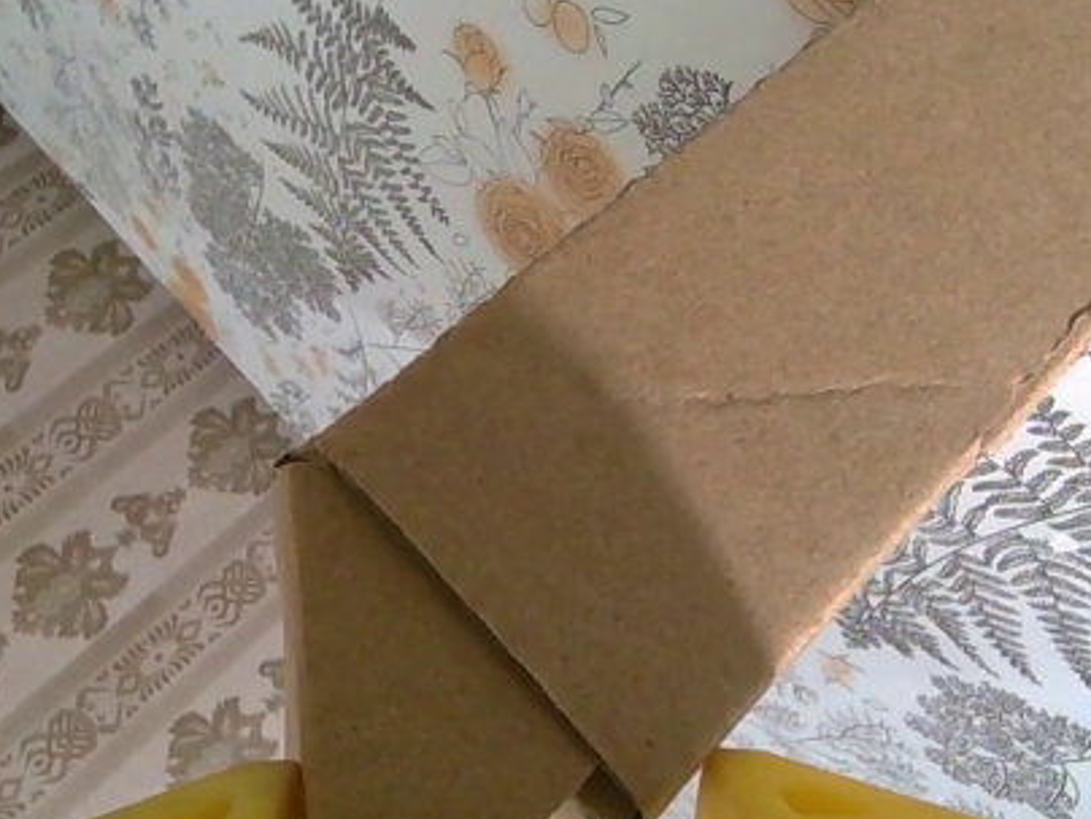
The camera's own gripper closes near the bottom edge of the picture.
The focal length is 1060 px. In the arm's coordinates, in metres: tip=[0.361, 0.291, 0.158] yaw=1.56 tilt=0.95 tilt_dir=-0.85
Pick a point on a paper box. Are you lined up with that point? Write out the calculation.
Paper box: at (573, 539)
Where the gripper would land if lowered straight down: (507, 806)
Offset right in the image ~ -0.009 m (measured in the arm's xy plane; from this camera angle, the point appears right of the landing spot)
Offset up in the image ~ 0.014 m
Image right, in the arm's axes = (cos(yaw), sin(yaw)) = (cos(1.56), sin(1.56)) = (0.011, 1.000)
Image up, in the arm's axes = (-sin(yaw), cos(yaw)) = (-1.000, 0.011)
Move = offset right * image right + offset up * image up = -0.009 * (0.011, 1.000) + 0.014 * (-1.000, 0.011) = (-0.014, -0.009) m
Goal = tip + move = (0.361, 0.291) + (-0.014, -0.009) = (0.347, 0.282) m
Length of the move = sqrt((-0.014)**2 + (-0.009)**2) = 0.017 m
Lined up (within 0.02 m)? 0.017 < 0.02, so yes
